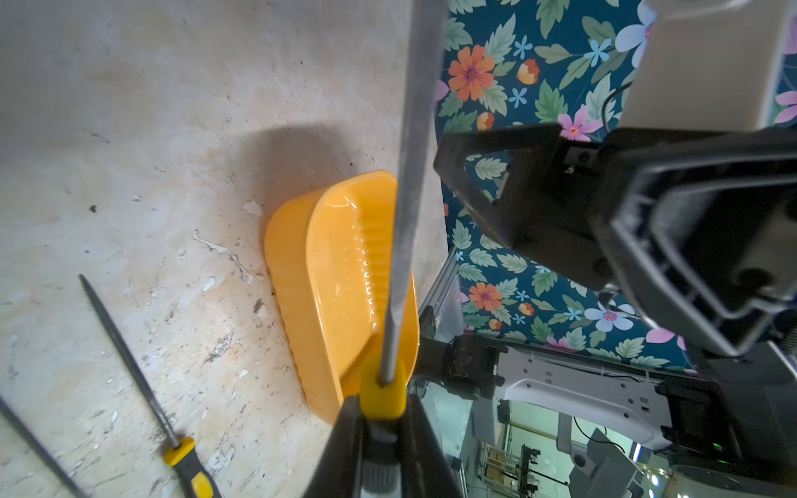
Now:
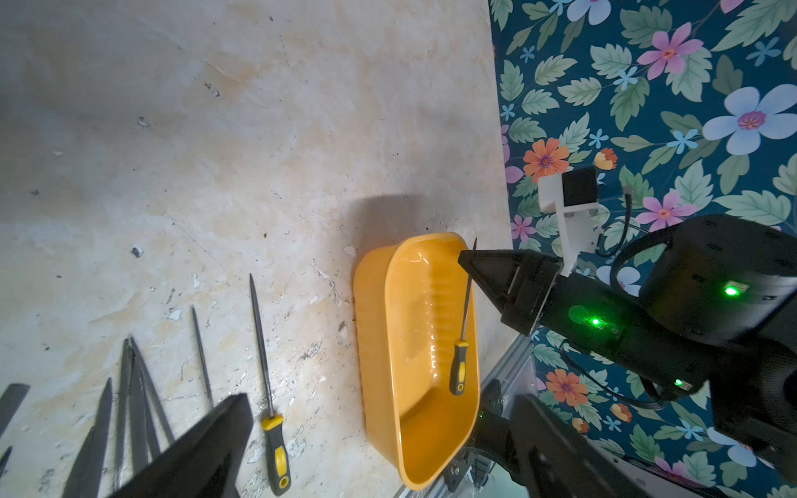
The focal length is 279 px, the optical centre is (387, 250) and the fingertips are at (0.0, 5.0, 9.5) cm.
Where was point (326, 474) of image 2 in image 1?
[268, 464]
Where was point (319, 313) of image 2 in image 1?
[221, 300]
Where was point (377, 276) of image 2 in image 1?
[295, 233]
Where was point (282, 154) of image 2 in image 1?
[89, 60]
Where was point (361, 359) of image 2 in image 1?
[289, 335]
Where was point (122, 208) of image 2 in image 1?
out of view
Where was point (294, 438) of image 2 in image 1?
[218, 450]
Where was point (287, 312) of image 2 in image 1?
[169, 312]
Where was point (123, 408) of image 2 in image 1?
out of view
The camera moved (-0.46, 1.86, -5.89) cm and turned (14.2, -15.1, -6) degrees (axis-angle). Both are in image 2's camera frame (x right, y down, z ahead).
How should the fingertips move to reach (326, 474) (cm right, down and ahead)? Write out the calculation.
Same point in image 1: (268, 464)
Lens distortion: small
With the camera's turn undone = (268, 464) rotated by (-14.2, 15.1, 6) degrees = (302, 558)
Shift in y = 558 - 474 = 84 px
Pixels from centre = 558 - 250 = 308 px
Depth = (focal length * move down - pixels from centre * move ahead) / shift = (279 * 1.86 - 308 * (-5.89)) / 84 = (518.94 - (-1814.12)) / 84 = 2333.06 / 84 = 27.8 cm
Right of the camera ~ -6.0 cm
Down from the camera ~ 21.1 cm
From the fingertips = (right, down, depth) - fingertips = (-6.0, 21.1, 27.8) - (0.0, 5.0, 9.5) = (-6.0, 16.1, 18.3) cm
Between the fingers? no
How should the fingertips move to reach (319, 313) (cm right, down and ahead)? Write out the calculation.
Same point in image 1: (221, 300)
Lens distortion: small
With the camera's turn undone = (221, 300) rotated by (-14.2, 15.1, 6) degrees = (294, 352)
Shift in y = 352 - 313 = 39 px
Pixels from centre = 352 - 250 = 102 px
Depth = (focal length * move down - pixels from centre * move ahead) / shift = (279 * 1.86 - 102 * (-5.89)) / 39 = (518.94 - (-600.78)) / 39 = 1119.72 / 39 = 28.7 cm
Right of the camera ~ -7.0 cm
Down from the camera ~ 6.2 cm
From the fingertips = (right, down, depth) - fingertips = (-7.0, 6.2, 28.7) - (0.0, 5.0, 9.5) = (-7.0, 1.2, 19.2) cm
Between the fingers? no
